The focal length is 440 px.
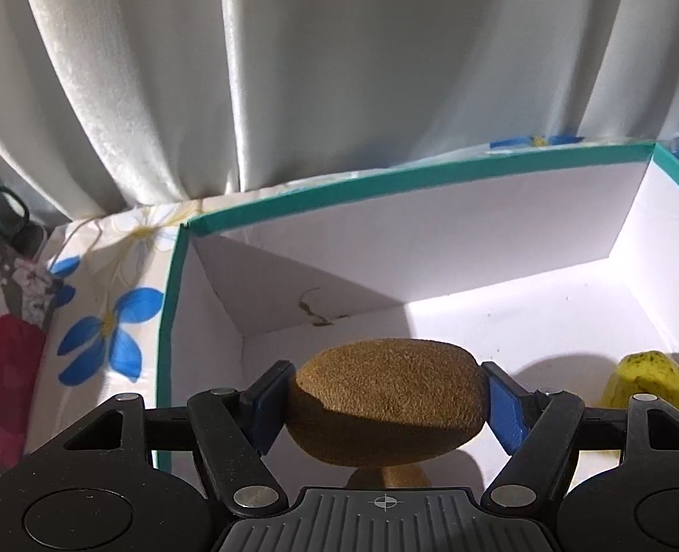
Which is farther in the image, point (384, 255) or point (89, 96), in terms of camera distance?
point (89, 96)

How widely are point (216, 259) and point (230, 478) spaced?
0.172 meters

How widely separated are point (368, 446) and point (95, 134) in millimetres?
332

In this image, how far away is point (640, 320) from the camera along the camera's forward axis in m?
0.252

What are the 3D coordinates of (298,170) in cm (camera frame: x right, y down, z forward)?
(-3.7, -9.3, 37.9)

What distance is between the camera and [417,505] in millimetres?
60

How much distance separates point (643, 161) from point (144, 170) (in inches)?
15.13

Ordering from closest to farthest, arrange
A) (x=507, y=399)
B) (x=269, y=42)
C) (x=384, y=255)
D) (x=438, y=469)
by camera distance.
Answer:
(x=507, y=399), (x=438, y=469), (x=384, y=255), (x=269, y=42)

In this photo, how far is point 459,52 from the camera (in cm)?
32.2

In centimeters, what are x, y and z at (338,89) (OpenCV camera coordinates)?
(-0.3, -14.8, 32.7)

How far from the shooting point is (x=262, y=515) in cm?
6.0

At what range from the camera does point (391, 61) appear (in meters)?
0.318

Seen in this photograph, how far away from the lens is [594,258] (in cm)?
28.6

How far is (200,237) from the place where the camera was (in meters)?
0.214

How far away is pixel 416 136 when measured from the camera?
384 millimetres

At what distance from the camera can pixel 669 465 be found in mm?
57

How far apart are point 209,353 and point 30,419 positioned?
0.627 ft

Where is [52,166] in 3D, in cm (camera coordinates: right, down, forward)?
(-27.7, -10.1, 34.2)

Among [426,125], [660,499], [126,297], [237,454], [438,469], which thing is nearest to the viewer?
[660,499]

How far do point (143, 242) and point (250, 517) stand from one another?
1.149ft

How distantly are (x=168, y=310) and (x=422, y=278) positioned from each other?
0.158 meters

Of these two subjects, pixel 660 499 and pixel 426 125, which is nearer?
pixel 660 499

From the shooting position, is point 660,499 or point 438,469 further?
point 438,469
